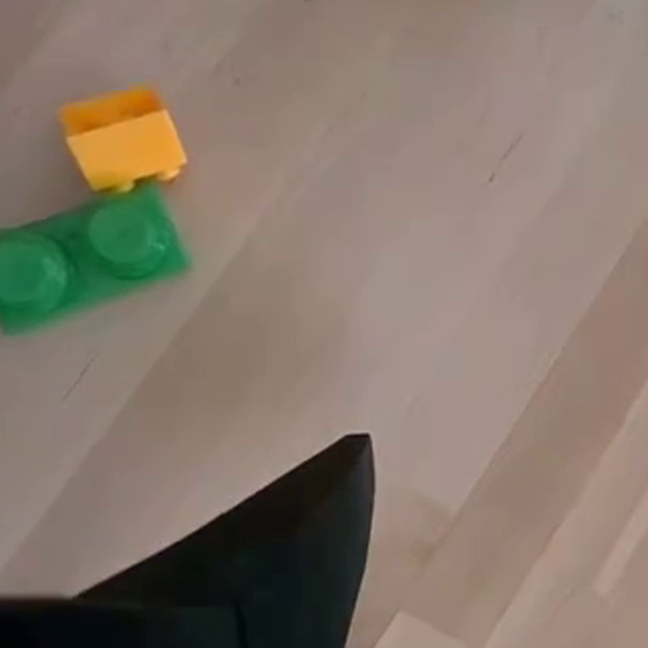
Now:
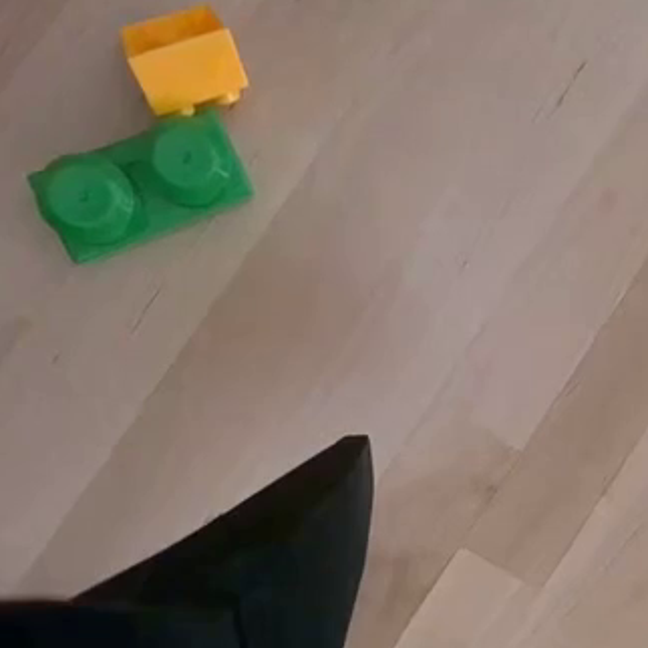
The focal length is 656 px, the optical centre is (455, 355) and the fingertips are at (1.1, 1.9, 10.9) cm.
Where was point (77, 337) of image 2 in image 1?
[5, 406]
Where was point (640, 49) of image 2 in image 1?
[566, 131]
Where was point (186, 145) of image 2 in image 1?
[122, 221]
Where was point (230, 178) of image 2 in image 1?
[167, 250]
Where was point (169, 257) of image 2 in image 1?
[105, 325]
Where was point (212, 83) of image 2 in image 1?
[151, 160]
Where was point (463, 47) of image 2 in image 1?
[399, 127]
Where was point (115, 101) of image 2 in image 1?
[51, 178]
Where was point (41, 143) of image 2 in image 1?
out of view
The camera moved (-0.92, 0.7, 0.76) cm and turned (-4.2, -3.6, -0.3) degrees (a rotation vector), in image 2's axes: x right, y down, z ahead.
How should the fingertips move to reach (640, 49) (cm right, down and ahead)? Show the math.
Match in image 1: (566, 131)
Lens distortion: small
Without the rotation = (566, 131) rotated by (4.2, 3.6, 0.3) degrees = (614, 73)
Parallax in x = 614 − 640 = -26 px
Pixels from centre = 614 − 455 = 159 px
Depth = (focal length × move right − pixels from centre × move ahead) / parallax = (656 × (-0.92) − 159 × 0.76) / (-26) = (-603.52 − 120.84) / (-26) = -724.36 / (-26) = 27.9 cm
Right of the camera = (x − centre x) × depth / focal length = (640 − 455) × 27.9 / 656 = 7.9 cm
Down from the camera = (y − centre y) × depth / focal length = (49 − 355) × 27.9 / 656 = -13.0 cm
Offset = (right, down, depth) − fingertips = (7.9, -13.0, 27.9) − (1.1, 1.9, 10.9) = (6.8, -14.9, 17.0) cm
Between the fingers? no
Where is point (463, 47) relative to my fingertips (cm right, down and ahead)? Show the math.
Match in image 1: (399, 127)
Lens distortion: small
Without the rotation = (399, 127) rotated by (4.2, 3.6, 0.3) degrees = (441, 72)
Parallax in y = 72 − 47 = 25 px
Pixels from centre = 72 − 355 = -283 px
Depth = (focal length × move down − pixels from centre × move ahead) / parallax = (656 × 0.7 − (-283) × 0.76) / 25 = (459.2 − (-215.08)) / 25 = 674.28 / 25 = 27.0 cm
Right of the camera = (x − centre x) × depth / focal length = (463 − 455) × 27.0 / 656 = 0.3 cm
Down from the camera = (y − centre y) × depth / focal length = (47 − 355) × 27.0 / 656 = -12.7 cm
Offset = (right, down, depth) − fingertips = (0.3, -12.7, 27.0) − (1.1, 1.9, 10.9) = (-0.8, -14.6, 16.1) cm
Between the fingers? no
